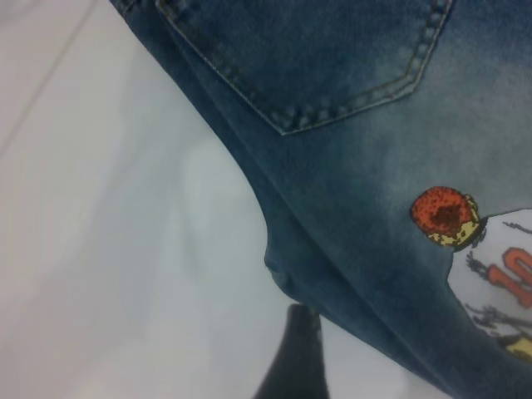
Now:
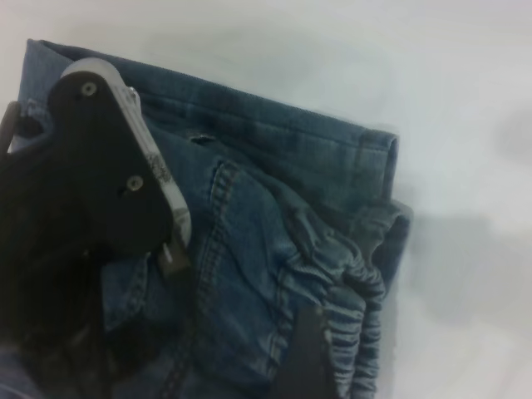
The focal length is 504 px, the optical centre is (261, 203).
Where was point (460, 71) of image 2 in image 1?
out of view
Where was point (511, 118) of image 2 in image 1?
out of view
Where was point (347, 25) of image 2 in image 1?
out of view
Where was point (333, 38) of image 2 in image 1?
out of view
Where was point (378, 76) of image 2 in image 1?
out of view
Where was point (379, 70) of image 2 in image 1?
out of view
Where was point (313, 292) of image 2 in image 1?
out of view
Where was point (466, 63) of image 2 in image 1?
out of view
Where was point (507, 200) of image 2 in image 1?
out of view
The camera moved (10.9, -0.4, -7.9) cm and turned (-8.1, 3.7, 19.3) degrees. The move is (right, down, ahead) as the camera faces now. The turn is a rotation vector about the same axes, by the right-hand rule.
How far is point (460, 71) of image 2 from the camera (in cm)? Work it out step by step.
In image 1: out of view, so can't triangulate
Depth by eye ≈ 27.5 cm
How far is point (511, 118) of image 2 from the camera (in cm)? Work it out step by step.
In image 1: out of view, so can't triangulate
Depth by eye ≈ 26.8 cm
